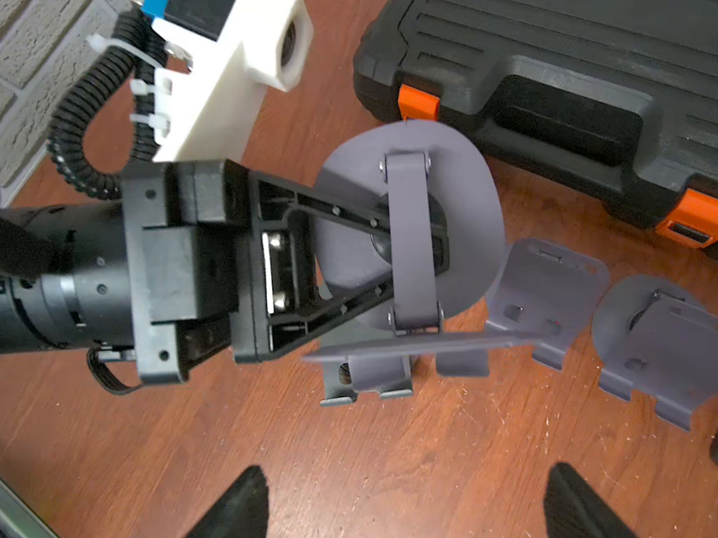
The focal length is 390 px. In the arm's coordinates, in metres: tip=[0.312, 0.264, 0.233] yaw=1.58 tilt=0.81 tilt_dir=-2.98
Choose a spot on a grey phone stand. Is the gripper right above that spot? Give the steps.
Grey phone stand: pixel (451, 195)
Spot straight below the gripper: (456, 435)
Offset right in the picture: about 0.010 m
Offset up in the picture: about 0.097 m
Picture right, in the arm's axes = (cos(yaw), sin(yaw)) = (cos(1.58), sin(1.58)) = (-0.009, 1.000)
Picture up, in the arm's axes = (-sin(yaw), cos(yaw)) = (-1.000, -0.009)
Move = offset right * picture right + offset up * picture up = 0.010 * (-0.009, 1.000) + 0.097 * (-1.000, -0.009) = (-0.097, 0.009) m
New position = tip + move = (0.312, 0.264) + (-0.097, 0.009) = (0.215, 0.273) m
Distance to move = sqrt((-0.097)^2 + 0.009^2) = 0.097 m
Lined up (within 0.02 m)? 0.097 >= 0.02, so no
